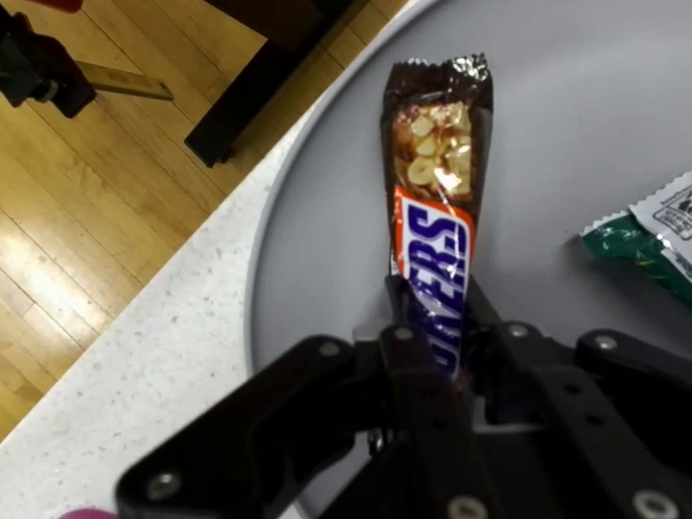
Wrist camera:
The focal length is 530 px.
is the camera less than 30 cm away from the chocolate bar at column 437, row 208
yes
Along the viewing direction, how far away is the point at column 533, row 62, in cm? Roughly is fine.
16 cm
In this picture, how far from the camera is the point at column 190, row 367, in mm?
212 mm
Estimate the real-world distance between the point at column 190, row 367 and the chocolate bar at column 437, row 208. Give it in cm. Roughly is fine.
12 cm
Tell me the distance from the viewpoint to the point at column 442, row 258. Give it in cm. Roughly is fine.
15 cm
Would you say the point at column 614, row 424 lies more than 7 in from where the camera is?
no
